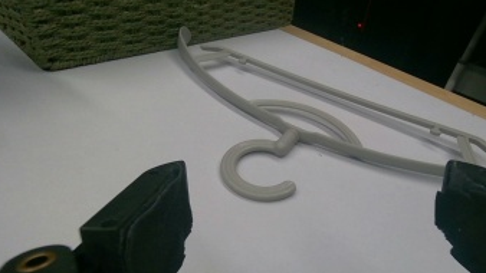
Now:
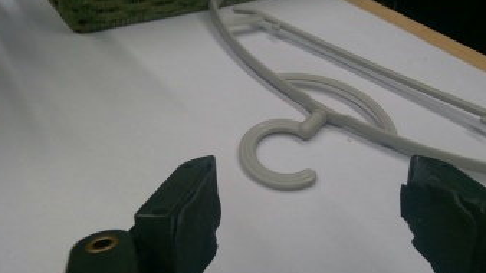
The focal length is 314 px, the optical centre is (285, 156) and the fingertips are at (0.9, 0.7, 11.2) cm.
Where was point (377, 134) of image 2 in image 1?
[346, 147]
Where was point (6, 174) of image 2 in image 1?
out of view
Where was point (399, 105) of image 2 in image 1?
[360, 123]
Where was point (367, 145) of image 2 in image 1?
[337, 159]
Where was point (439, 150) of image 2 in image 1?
[401, 157]
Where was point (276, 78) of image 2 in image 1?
[248, 104]
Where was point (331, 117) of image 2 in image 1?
[302, 135]
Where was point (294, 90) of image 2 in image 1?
[266, 114]
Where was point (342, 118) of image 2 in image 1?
[313, 136]
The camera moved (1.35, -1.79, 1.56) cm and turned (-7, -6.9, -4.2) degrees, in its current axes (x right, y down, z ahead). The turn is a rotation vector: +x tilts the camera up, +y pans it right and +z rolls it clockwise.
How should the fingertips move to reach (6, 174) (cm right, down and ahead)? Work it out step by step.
Match in image 1: out of view, so can't triangulate
Estimated depth ≈ 19.0 cm
Right of the camera ≈ -17.1 cm
Down from the camera ≈ 1.1 cm
Offset = (right, down, depth) - fingertips = (-17.1, 1.1, 19.0) - (0.9, 0.7, 11.2) = (-18.0, 0.4, 7.8) cm
Would closing now pinch that exact spot? no
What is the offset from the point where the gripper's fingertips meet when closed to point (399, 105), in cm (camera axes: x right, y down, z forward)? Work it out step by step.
Match in image 1: (360, 123)
Lens distortion: small
Corrected for the turn = (360, 123) rotated by (7, 6.9, 4.2) degrees = (407, 89)
Disparity in y = 89 - 105 = -16 px
Pixels from centre = 89 - 156 = -67 px
Depth = (focal length × move down - pixels from centre × move ahead) / disparity = (314 × (-1.79) - (-67) × 1.56) / (-16) = (-562.06 - (-104.52)) / (-16) = -457.54 / (-16) = 28.6 cm
Right of the camera = (x - centre x) × depth / focal length = (399 - 285) × 28.6 / 314 = 10.4 cm
Down from the camera = (y - centre y) × depth / focal length = (105 - 156) × 28.6 / 314 = -4.6 cm
Offset = (right, down, depth) - fingertips = (10.4, -4.6, 28.6) - (0.9, 0.7, 11.2) = (9.5, -5.3, 17.4) cm
Would closing now pinch that exact spot? no
